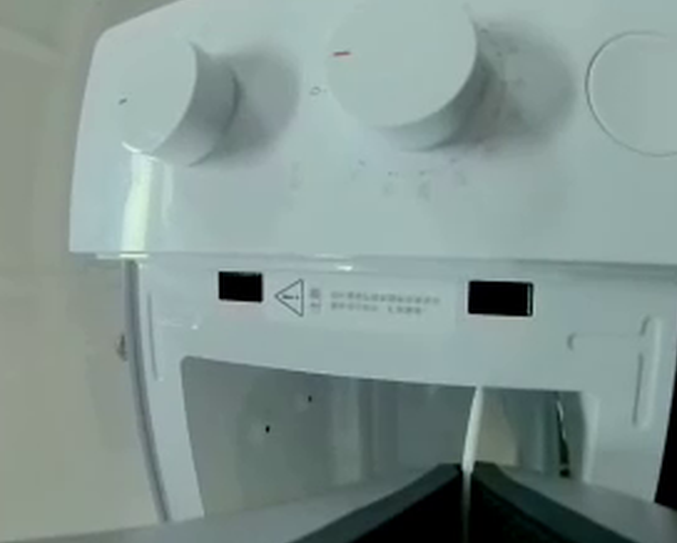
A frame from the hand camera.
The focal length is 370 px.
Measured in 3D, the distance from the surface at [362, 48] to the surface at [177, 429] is 180 mm.
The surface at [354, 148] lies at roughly 102 mm from the camera.
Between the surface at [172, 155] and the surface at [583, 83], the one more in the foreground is the surface at [583, 83].
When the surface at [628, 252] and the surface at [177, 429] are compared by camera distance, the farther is the surface at [177, 429].
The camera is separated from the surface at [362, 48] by 82 mm.
